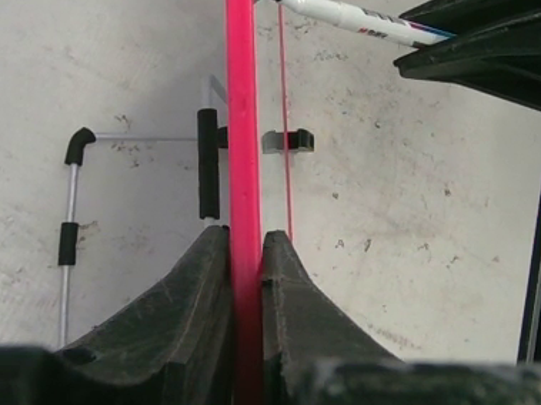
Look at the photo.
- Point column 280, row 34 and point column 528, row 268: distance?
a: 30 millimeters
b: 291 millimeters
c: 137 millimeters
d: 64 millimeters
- b
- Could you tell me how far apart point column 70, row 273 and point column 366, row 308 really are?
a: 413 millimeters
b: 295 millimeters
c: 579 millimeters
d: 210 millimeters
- d
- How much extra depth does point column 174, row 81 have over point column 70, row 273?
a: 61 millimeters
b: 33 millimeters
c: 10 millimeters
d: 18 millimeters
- a
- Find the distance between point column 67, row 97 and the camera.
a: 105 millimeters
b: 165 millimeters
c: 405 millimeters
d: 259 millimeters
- c
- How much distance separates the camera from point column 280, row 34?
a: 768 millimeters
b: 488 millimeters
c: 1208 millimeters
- b
